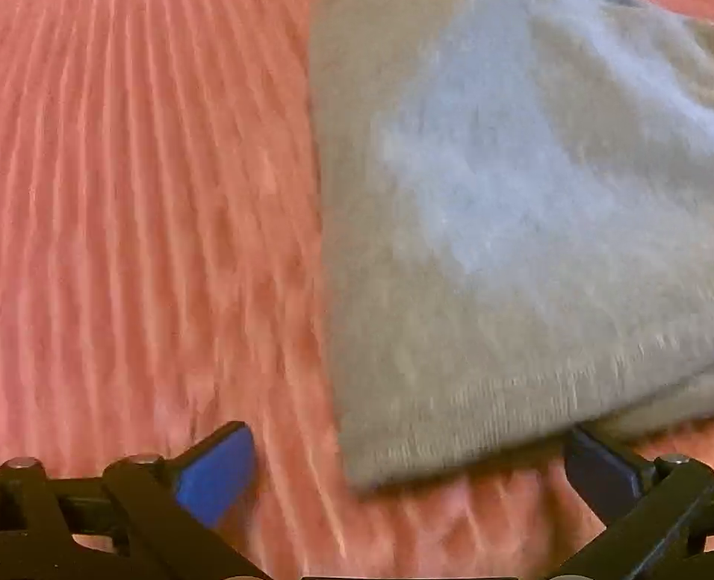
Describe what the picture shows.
A close view from a gripper with two dark fingers, one showing a blue pad, near the ribbed hem of a grey-beige fabric item resting on a ridged coral-pink cloth.

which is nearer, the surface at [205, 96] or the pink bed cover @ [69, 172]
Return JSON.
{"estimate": "pink bed cover @ [69, 172]"}

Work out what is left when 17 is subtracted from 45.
28

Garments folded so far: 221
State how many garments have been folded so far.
So far, 221 garments have been folded.

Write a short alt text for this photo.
A grey-beige knitted fabric item lies on a ridged coral-pink cloth, with dark gripper fingers at the bottom edge.

